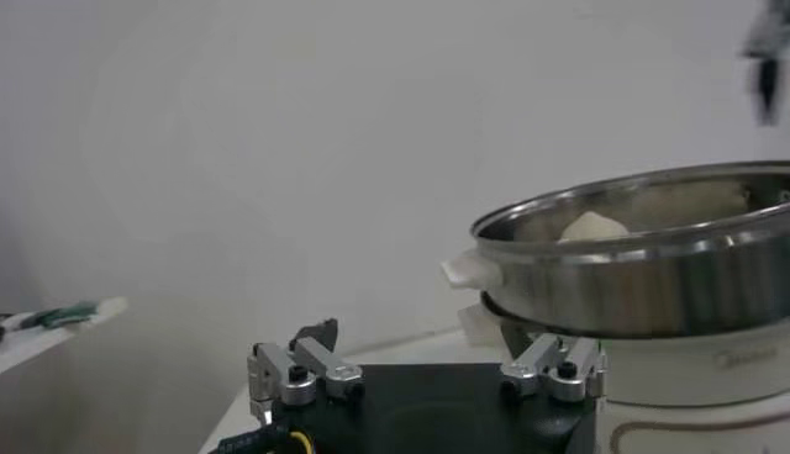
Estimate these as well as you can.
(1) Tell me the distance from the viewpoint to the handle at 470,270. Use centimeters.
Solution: 36.6 centimeters
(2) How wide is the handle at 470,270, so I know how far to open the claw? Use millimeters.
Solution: 44 millimeters
